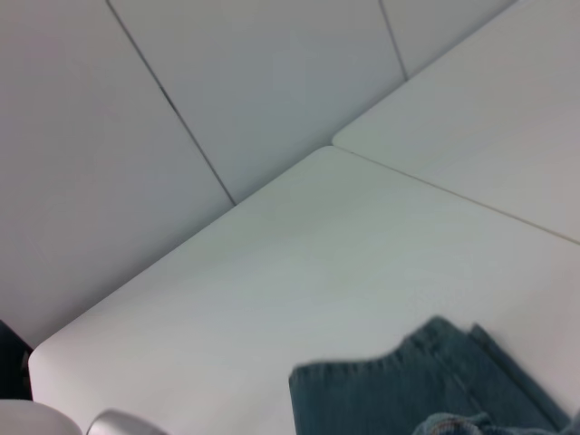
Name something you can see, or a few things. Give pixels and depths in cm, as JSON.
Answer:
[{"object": "shorts", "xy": [399, 394], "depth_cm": 49.7}]

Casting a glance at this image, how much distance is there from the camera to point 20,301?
2.733ft

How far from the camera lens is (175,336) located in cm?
72.0

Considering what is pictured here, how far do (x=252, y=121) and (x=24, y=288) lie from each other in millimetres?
433

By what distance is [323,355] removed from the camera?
581mm

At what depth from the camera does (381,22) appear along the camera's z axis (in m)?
0.96

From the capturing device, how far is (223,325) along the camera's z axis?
27.29 inches

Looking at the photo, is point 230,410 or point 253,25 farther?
point 253,25

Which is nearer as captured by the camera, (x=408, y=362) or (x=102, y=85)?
(x=408, y=362)

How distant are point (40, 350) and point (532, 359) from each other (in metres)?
0.70

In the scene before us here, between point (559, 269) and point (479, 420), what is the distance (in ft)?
0.58

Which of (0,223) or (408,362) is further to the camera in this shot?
(0,223)

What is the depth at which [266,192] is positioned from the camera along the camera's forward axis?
91.8 centimetres

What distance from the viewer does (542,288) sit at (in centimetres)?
52.4

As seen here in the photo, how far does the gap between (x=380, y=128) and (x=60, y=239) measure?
53.3 centimetres

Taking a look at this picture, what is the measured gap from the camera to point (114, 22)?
75.3cm

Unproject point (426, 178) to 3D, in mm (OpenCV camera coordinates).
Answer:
(177, -55, 746)

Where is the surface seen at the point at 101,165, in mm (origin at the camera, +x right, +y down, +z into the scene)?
(-287, -79, 816)
